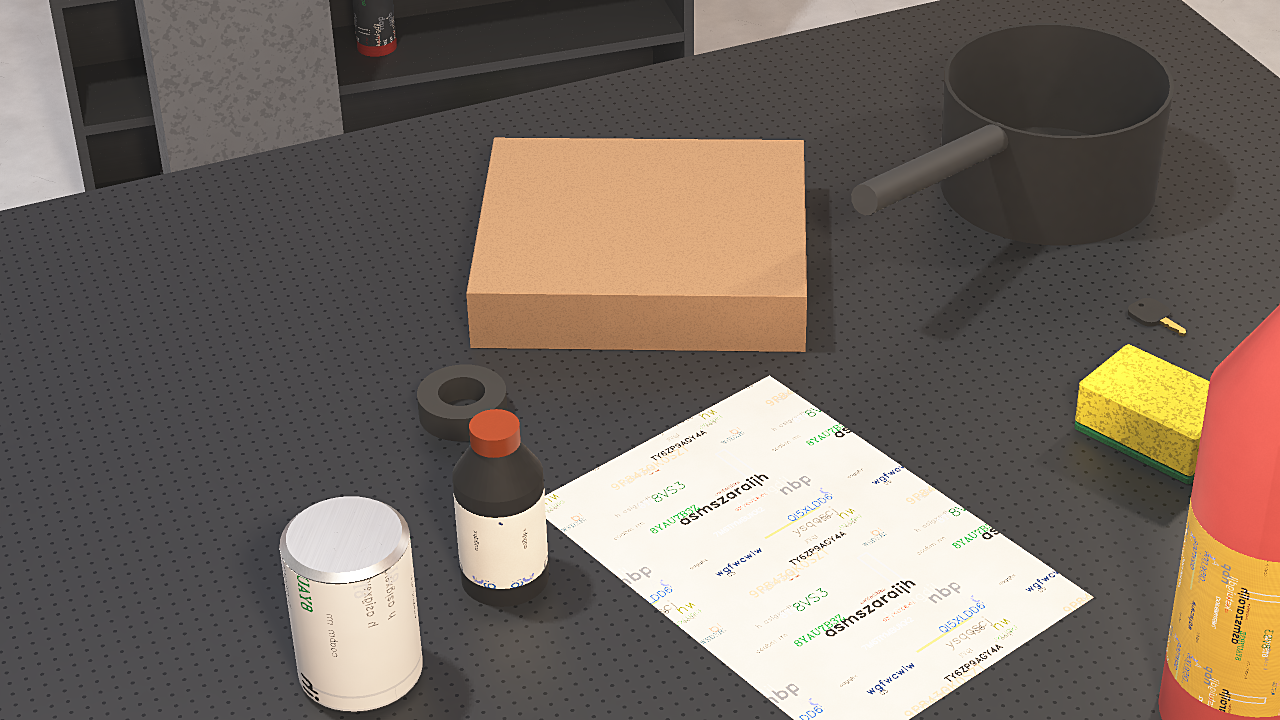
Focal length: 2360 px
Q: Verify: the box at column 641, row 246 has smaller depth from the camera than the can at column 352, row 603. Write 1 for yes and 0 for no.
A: 0
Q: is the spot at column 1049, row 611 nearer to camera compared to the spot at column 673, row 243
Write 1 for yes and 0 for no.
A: 1
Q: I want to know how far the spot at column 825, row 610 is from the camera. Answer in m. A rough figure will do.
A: About 1.4 m
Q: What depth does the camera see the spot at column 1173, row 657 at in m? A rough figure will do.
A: About 1.3 m
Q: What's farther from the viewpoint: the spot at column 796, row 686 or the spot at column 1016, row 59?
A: The spot at column 1016, row 59
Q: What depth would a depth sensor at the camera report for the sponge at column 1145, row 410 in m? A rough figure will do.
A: About 1.5 m
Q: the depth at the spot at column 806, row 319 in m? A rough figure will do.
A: About 1.7 m
